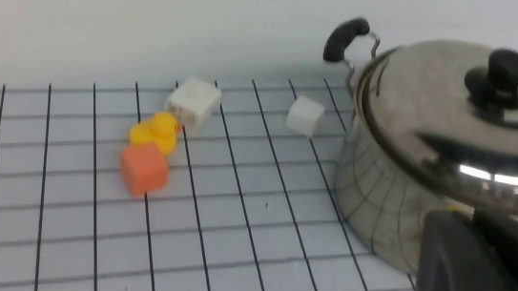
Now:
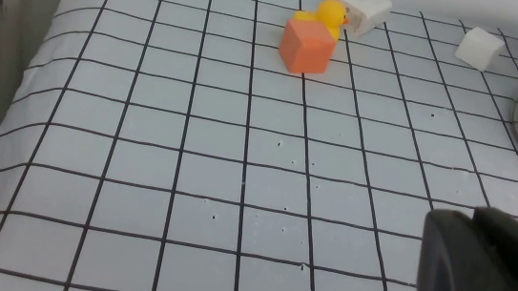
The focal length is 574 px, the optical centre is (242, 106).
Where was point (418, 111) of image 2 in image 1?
[254, 203]
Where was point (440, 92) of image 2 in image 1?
[273, 174]
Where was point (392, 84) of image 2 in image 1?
[229, 178]
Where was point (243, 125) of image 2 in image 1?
[91, 277]
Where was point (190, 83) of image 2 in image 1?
[35, 243]
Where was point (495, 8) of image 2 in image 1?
[317, 62]
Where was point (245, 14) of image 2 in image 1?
[84, 136]
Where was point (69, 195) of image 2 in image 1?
out of view
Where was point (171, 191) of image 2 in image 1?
out of view
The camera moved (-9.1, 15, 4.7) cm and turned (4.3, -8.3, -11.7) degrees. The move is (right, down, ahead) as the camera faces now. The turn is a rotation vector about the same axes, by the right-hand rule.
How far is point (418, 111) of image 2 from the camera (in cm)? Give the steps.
Match in image 1: (254, 203)
Lens distortion: small
With the camera's turn undone = (254, 203) rotated by (-4.3, 8.3, 11.7) degrees = (313, 258)
Shift in y = 258 − 111 = 147 px
Pixels from centre = 258 − 106 = 152 px
Depth = (focal length × move down − pixels from centre × move ahead) / shift = (574 × 15 − 152 × 4.7) / 147 = (8610 − 714.4) / 147 = 7895.6 / 147 = 53.7 cm
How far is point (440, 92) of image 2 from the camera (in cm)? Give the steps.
Match in image 1: (273, 174)
Lens distortion: small
With the camera's turn undone = (273, 174) rotated by (-4.3, 8.3, 11.7) degrees = (339, 233)
Shift in y = 233 − 92 = 141 px
Pixels from centre = 233 − 106 = 127 px
Depth = (focal length × move down − pixels from centre × move ahead) / shift = (574 × 15 − 127 × 4.7) / 141 = (8610 − 596.9) / 141 = 8013.1 / 141 = 56.8 cm
